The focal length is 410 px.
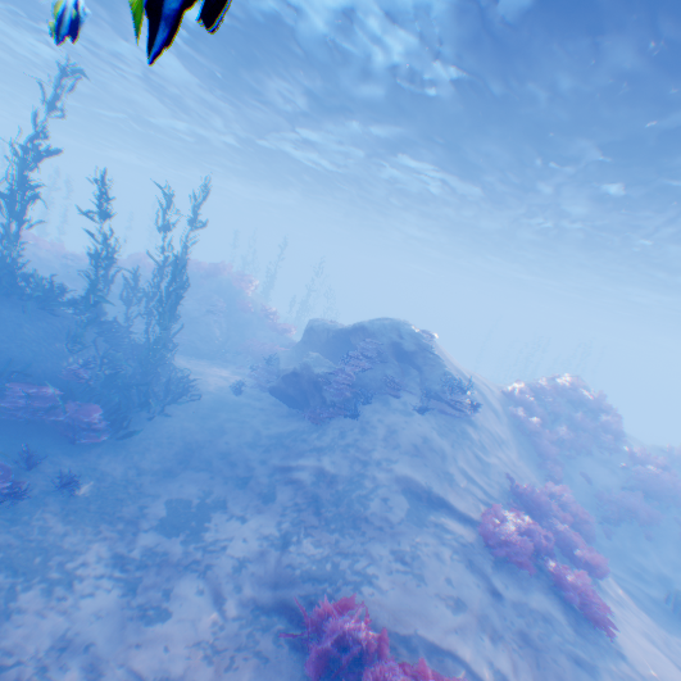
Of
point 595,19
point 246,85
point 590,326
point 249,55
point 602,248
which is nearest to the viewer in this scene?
point 595,19

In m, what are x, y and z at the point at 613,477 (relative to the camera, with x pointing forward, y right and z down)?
(15.92, 10.51, 5.32)

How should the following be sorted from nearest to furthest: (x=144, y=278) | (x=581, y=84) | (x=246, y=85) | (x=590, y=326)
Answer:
(x=581, y=84), (x=246, y=85), (x=144, y=278), (x=590, y=326)

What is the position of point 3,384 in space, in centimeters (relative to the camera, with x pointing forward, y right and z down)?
(997, -837, 110)

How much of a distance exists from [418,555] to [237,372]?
1293 cm

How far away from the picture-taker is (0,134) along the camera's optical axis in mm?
62923

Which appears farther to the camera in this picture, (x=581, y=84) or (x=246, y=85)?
(x=246, y=85)

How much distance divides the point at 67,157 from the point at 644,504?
82.7 metres

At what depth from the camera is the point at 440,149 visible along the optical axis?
19219 millimetres

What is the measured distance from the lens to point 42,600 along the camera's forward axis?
266 inches

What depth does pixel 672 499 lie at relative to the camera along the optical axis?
15.3 meters

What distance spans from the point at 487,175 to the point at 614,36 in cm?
1059

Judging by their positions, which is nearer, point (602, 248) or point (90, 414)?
point (90, 414)

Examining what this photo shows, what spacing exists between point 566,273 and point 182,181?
46132 millimetres

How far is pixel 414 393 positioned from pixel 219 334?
1184cm

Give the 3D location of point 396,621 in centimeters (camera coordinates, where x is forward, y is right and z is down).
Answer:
(733, 101, 510)

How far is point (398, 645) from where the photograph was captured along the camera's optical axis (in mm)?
6875

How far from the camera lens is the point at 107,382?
11967mm

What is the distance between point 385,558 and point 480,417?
7.47 metres

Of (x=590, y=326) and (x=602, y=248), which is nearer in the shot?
(x=602, y=248)

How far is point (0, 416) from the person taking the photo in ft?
31.7

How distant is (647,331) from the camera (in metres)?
58.1

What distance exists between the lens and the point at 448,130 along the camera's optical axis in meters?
17.1
